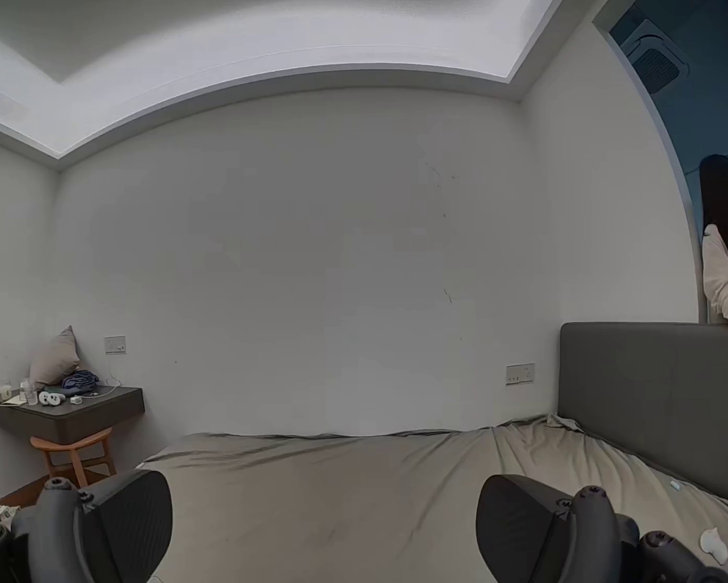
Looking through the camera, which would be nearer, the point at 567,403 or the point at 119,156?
the point at 567,403

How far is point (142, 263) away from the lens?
131.3cm

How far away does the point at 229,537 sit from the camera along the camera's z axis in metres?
0.515

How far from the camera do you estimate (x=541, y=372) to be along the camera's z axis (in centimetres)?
135.6

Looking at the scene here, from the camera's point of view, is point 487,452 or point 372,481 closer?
point 372,481

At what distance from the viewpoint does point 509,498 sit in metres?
0.072

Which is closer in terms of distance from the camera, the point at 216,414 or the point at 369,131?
the point at 216,414

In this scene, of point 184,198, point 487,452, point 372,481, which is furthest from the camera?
point 184,198

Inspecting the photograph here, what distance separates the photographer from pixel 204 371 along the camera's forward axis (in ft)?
4.175

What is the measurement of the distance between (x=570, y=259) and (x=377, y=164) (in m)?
1.093

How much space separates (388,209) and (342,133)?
1.612ft

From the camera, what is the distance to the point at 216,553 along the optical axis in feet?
1.459

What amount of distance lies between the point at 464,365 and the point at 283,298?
2.984 ft

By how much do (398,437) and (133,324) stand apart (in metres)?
1.505

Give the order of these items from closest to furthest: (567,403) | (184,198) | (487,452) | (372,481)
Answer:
(372,481) < (487,452) < (567,403) < (184,198)

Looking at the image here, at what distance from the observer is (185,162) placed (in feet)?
4.538

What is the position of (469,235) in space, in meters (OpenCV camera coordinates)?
(0.516, -0.285, 1.406)

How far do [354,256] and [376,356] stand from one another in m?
0.466

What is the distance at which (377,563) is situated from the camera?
46.8 cm

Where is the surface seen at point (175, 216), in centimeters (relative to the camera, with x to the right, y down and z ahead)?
(-98.0, -43.8, 135.0)

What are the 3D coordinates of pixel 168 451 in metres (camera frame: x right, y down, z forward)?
(-0.852, 0.683, 0.970)

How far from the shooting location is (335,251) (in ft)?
4.480

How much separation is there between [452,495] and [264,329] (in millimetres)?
1040
